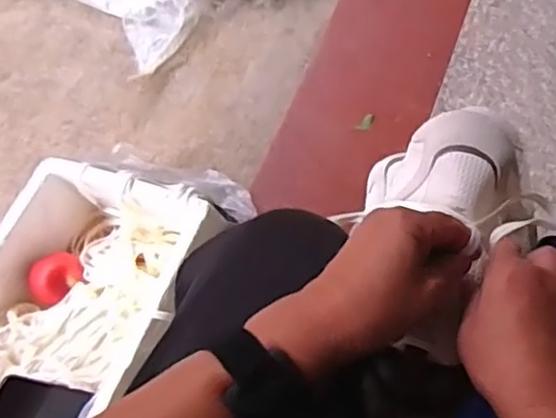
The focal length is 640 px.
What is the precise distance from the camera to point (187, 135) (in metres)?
1.058

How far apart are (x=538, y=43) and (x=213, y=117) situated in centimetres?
54.0

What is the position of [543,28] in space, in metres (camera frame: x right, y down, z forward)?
(0.441, -0.301, 0.996)

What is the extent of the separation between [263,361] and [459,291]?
5.61 inches

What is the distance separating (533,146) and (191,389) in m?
0.746

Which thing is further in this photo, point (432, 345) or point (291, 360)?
point (432, 345)

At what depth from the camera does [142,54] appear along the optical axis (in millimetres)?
1133

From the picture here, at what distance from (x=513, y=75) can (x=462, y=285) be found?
2.211 feet

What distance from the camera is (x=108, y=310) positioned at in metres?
0.834

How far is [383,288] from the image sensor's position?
0.352 metres

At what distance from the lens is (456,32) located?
102.1 cm

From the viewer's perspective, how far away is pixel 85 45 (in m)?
1.247

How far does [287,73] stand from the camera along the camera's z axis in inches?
42.10

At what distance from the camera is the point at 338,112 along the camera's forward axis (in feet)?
3.216

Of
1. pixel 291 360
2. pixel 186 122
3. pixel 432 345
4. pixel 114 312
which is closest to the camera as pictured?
pixel 291 360

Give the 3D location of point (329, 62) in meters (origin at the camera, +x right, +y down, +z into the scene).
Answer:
(0.086, -0.234, 1.020)

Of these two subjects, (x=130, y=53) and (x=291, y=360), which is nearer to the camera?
(x=291, y=360)

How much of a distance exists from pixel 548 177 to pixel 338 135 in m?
0.323

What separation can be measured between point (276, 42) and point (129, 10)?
0.258m

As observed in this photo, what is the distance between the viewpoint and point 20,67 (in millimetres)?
1217

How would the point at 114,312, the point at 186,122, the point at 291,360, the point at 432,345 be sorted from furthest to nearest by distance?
1. the point at 186,122
2. the point at 114,312
3. the point at 432,345
4. the point at 291,360

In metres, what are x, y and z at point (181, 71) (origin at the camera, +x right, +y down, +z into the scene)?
(-0.153, -0.232, 1.116)

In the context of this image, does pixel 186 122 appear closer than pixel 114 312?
No
